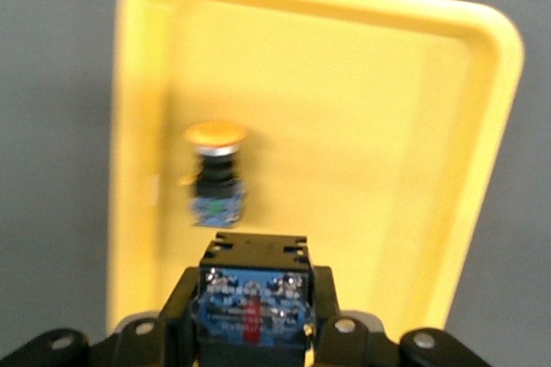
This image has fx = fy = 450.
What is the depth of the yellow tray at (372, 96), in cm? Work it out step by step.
True size: about 27.0 cm
Opposite edges: (112, 142), (494, 158)
Size in the image = sqrt((494 - 112)^2 + (158 - 142)^2) = 382 px
Depth = focal length * true size / size in the image = 450 * 27.0 / 382 = 31.8 cm
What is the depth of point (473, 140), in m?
0.303
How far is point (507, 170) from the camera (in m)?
0.329
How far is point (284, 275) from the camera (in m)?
0.131
